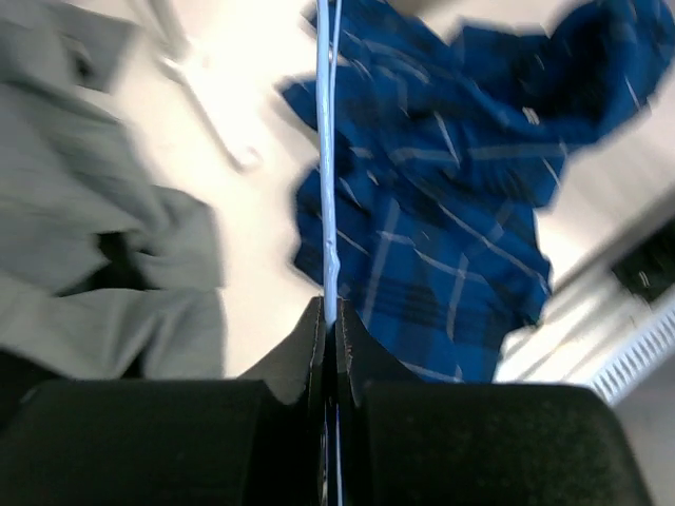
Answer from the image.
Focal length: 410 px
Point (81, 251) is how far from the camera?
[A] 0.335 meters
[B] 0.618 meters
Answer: A
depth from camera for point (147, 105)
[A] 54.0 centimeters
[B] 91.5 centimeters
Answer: A
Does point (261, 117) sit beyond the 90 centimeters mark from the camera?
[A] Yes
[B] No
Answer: B
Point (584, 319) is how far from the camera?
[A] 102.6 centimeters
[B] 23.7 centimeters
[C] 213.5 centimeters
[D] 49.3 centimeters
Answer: D
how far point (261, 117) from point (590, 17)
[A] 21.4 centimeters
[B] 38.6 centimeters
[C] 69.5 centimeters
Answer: B
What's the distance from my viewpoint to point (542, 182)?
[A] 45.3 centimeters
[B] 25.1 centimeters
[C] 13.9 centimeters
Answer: A
